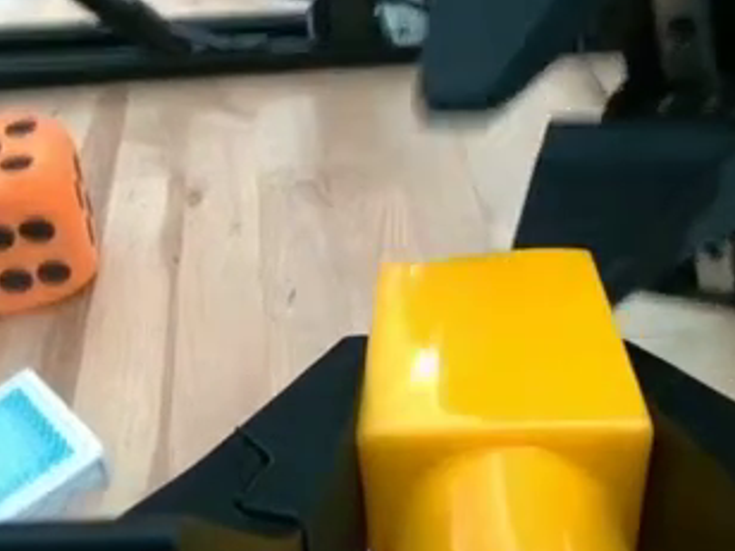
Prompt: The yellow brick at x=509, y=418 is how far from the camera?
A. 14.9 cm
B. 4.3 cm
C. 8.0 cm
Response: C

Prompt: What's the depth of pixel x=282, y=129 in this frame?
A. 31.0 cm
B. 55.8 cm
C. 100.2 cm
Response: B

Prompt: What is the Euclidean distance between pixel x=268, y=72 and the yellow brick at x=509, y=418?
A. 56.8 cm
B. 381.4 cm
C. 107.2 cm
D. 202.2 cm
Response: A

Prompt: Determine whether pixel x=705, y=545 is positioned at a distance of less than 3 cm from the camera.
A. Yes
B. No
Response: B

